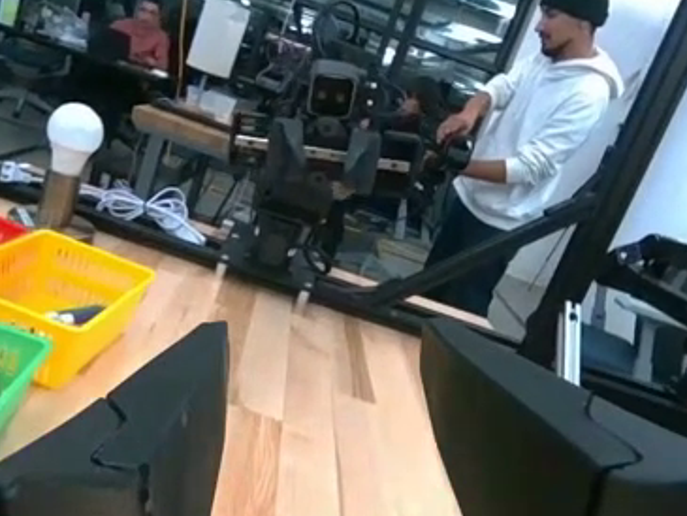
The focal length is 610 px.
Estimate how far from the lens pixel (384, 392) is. That's 60.8 cm.
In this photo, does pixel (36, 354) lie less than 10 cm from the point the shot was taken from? no
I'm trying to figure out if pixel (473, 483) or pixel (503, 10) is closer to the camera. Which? Pixel (473, 483) is nearer the lens.
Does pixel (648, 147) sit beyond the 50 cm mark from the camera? yes
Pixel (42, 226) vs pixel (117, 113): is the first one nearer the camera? yes
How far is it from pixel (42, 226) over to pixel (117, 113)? Straight line: 393.7 cm.
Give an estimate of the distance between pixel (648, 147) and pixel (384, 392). Around 42.8 cm.
